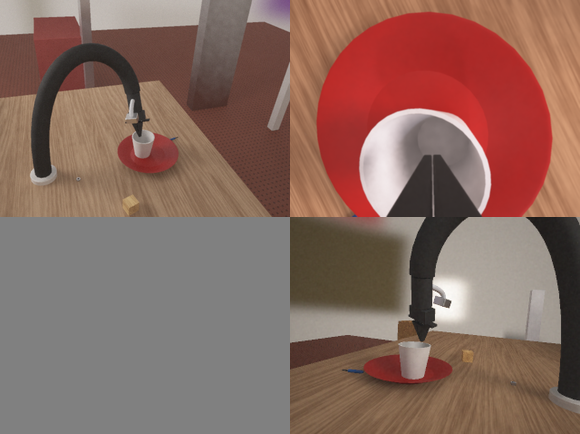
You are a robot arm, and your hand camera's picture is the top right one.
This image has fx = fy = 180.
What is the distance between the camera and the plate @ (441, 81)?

0.193m or so.

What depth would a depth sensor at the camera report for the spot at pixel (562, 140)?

Somewhere near 0.177m.

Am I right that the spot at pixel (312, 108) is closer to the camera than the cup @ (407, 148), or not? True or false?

False

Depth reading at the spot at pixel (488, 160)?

I'd estimate 0.189m.

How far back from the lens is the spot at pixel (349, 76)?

It's roughly 0.202m from the lens.

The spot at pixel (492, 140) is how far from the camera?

Around 0.186m.

